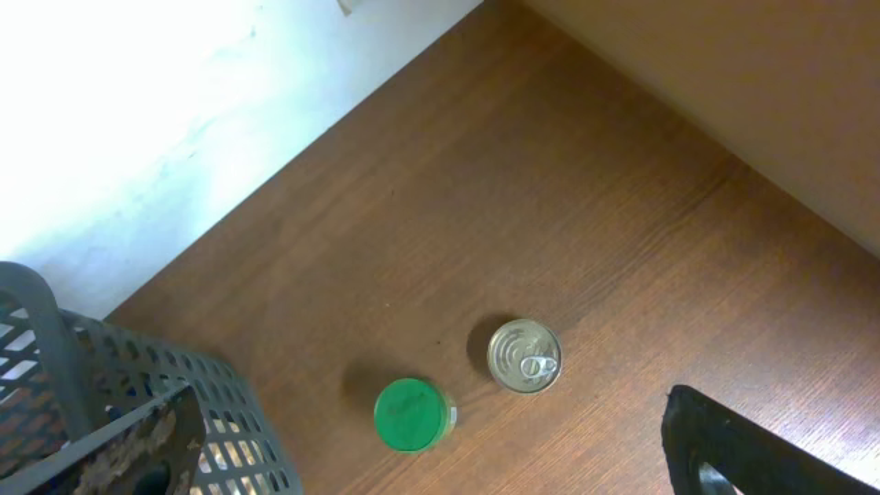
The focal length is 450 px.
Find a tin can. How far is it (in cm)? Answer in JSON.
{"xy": [524, 344], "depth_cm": 46.1}
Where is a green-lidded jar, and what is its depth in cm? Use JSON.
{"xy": [414, 413], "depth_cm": 41.3}
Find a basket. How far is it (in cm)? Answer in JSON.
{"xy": [87, 370], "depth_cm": 29.3}
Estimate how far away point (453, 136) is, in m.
0.594
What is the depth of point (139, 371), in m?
0.365
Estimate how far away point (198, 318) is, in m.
0.588
